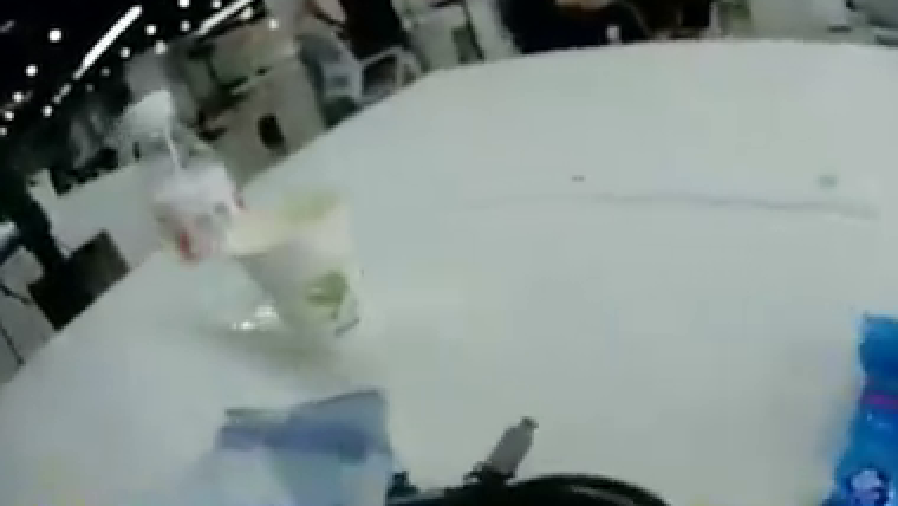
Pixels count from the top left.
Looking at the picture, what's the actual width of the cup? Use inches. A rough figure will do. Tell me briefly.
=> Maybe 2 inches.
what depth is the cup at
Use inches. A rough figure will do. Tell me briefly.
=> Roughly 10 inches.
